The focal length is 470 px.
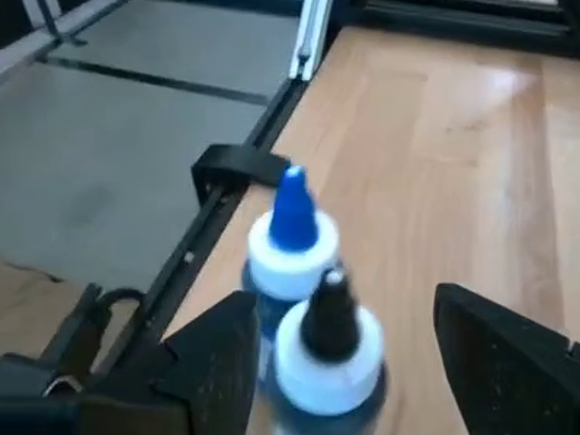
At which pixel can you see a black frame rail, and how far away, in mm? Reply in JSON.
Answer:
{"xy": [230, 175], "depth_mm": 301}

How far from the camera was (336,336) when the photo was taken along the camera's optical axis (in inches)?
4.29

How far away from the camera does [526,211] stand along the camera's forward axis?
280mm

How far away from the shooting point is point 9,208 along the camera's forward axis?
145.8 centimetres

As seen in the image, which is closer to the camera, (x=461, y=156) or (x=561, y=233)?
(x=561, y=233)

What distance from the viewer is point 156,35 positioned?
230.0cm

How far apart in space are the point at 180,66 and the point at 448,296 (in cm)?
215.1

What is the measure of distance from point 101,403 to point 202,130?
1758 mm

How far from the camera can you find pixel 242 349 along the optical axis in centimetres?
8.4

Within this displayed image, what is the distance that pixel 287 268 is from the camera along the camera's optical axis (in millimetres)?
135

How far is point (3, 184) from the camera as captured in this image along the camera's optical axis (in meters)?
1.54

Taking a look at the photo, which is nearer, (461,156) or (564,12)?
(461,156)

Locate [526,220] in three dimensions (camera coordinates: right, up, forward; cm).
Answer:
(14.1, -0.2, 27.5)

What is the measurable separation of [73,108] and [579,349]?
2035 millimetres

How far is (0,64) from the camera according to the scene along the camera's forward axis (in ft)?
6.77

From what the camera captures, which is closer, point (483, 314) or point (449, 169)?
point (483, 314)

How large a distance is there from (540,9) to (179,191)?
1.23 meters

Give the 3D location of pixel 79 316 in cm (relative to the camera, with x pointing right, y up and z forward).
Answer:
(-8.4, -3.9, 18.9)
